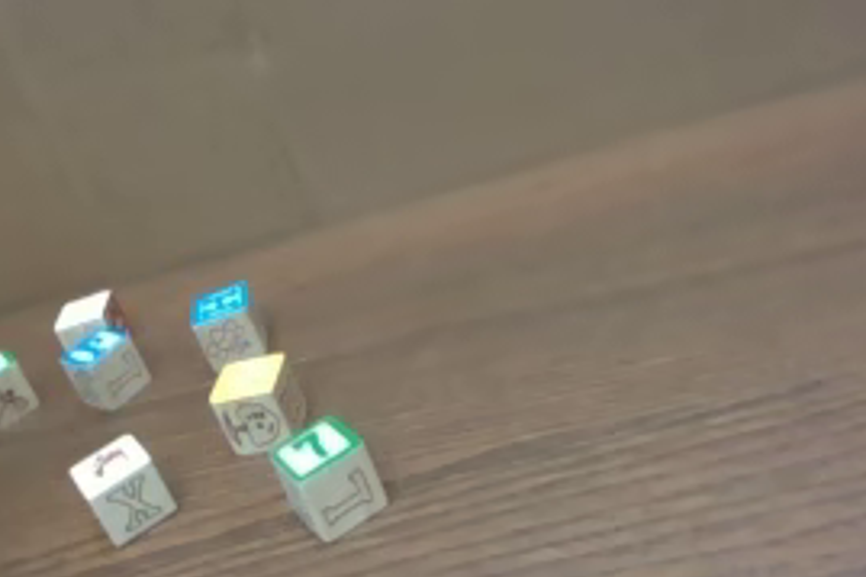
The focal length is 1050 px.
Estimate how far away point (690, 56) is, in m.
0.564
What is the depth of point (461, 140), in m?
0.611
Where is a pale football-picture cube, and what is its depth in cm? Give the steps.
Pixel: (117, 475)
Opposite edges: (100, 449), (146, 526)
Span in pixels = √((146 − 100)² + (526 − 449)²) = 90 px
Actual span ≈ 3.8 cm
Depth = focal length × actual span ÷ span in pixels = 1050 × 3.8 ÷ 90 = 44.3 cm
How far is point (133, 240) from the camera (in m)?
0.686
